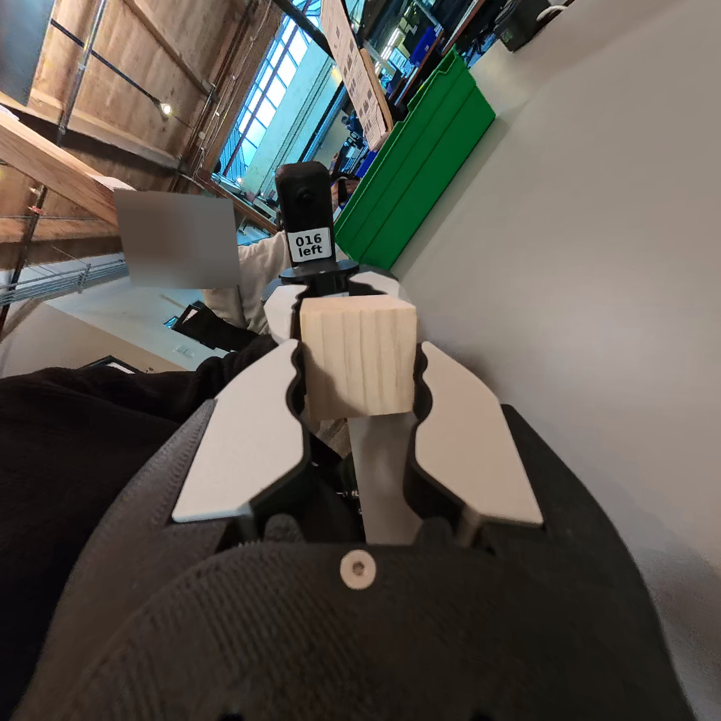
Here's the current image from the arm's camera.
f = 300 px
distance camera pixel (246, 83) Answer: Roughly 491 cm.
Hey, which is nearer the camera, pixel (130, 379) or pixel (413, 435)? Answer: Pixel (413, 435) is in front.
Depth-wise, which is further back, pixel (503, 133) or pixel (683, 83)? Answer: The farther one is pixel (503, 133).
